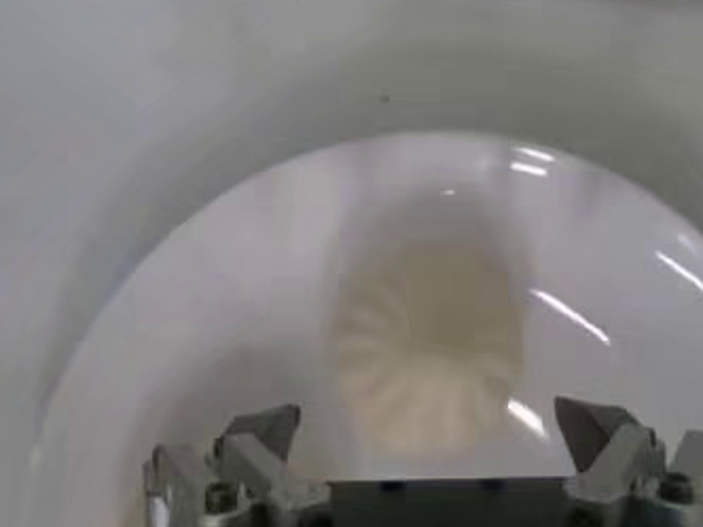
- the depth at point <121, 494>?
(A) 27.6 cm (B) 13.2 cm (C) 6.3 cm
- A
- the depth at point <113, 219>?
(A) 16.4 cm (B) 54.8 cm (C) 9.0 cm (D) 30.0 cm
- D
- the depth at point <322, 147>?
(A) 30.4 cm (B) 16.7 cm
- A
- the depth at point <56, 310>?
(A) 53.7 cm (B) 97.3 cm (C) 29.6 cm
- C
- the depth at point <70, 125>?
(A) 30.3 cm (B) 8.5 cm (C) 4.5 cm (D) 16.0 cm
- A
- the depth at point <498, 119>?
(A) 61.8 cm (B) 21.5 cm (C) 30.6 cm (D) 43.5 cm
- C
